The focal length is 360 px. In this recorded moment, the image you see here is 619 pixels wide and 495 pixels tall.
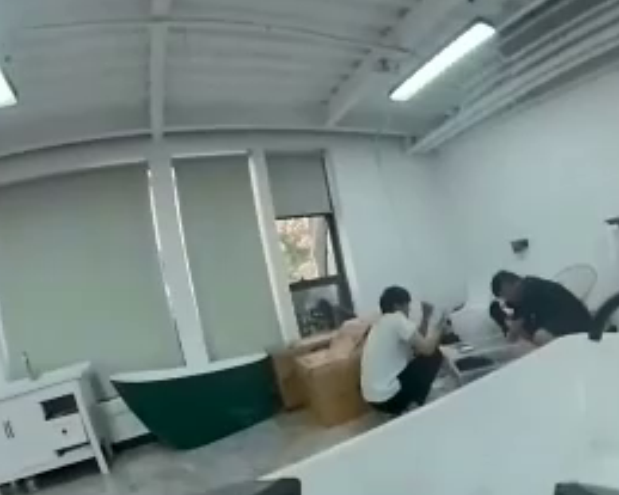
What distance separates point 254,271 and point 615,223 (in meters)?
3.441

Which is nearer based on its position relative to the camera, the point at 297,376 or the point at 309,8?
the point at 309,8

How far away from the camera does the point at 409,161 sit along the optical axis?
4.567 metres

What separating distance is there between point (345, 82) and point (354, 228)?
1.561 m

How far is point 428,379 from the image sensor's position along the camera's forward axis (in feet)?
6.769

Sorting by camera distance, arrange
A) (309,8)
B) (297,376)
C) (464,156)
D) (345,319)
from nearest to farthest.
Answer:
(309,8), (297,376), (345,319), (464,156)

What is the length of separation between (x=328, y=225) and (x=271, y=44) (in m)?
2.082

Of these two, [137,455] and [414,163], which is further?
[414,163]

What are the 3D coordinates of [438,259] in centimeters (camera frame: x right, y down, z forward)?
(159.8, 12.2, 433.4)

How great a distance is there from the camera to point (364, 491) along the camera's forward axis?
698mm

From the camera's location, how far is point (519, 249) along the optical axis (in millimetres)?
3506

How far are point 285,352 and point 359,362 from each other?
74.4 cm

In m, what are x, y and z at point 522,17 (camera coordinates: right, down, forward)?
(1.500, -1.878, 2.326)

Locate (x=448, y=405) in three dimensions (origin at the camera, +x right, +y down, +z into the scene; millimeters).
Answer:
(376, 442, 893)

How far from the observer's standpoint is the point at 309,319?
4.000 meters

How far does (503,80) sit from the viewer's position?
3.127 m

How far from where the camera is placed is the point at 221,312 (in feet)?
11.564

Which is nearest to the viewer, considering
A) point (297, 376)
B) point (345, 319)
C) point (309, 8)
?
point (309, 8)

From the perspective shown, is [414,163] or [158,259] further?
[414,163]

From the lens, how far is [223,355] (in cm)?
343.7

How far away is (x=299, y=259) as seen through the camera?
411.8 centimetres

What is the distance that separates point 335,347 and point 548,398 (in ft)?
6.563

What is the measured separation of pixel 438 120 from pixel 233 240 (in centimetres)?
286.9
